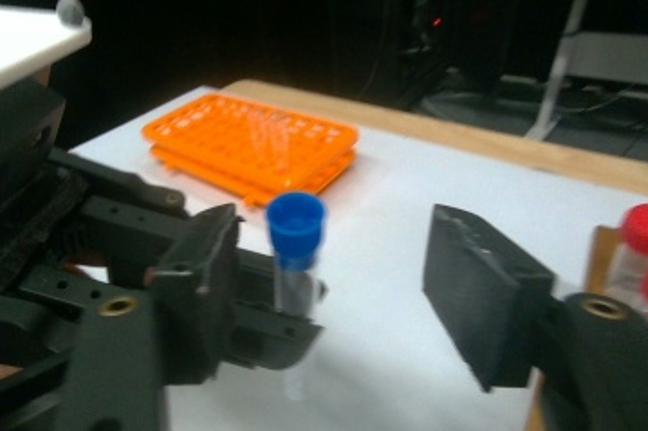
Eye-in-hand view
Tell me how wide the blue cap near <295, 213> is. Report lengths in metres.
0.014 m

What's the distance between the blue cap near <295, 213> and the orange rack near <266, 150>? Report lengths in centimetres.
26.5 cm

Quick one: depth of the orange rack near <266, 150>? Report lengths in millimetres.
363 mm

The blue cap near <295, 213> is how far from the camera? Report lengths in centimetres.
10.6 cm

